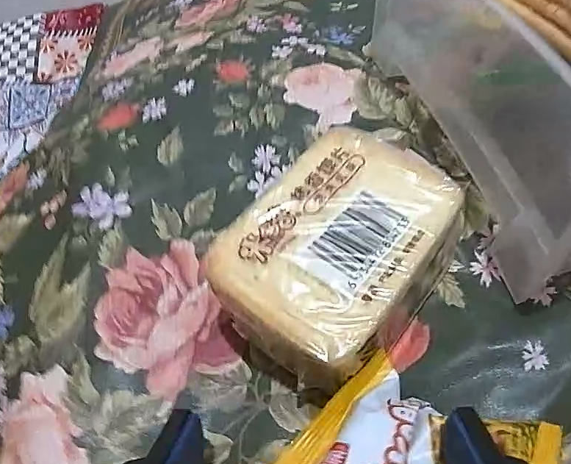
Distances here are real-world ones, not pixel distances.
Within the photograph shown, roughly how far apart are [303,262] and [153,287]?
0.208 feet

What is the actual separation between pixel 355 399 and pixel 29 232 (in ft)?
0.558

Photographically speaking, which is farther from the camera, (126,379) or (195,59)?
(195,59)

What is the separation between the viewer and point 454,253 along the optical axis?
160mm

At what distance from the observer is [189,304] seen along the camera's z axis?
0.157 meters

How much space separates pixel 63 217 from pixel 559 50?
0.666ft

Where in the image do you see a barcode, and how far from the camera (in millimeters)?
(336, 260), 126 millimeters

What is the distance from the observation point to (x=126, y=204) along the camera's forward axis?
180 millimetres

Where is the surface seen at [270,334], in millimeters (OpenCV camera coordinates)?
(-4, 28, 122)

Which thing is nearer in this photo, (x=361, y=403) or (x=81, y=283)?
(x=361, y=403)

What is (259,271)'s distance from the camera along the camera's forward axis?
0.127m

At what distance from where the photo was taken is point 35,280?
0.172 metres

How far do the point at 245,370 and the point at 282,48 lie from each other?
17.8cm

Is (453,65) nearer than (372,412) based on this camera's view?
No

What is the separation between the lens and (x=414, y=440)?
4.15 inches

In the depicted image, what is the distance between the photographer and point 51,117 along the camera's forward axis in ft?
1.937

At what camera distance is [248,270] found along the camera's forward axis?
0.418ft

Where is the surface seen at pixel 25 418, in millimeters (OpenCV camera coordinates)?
(-93, 61, 130)
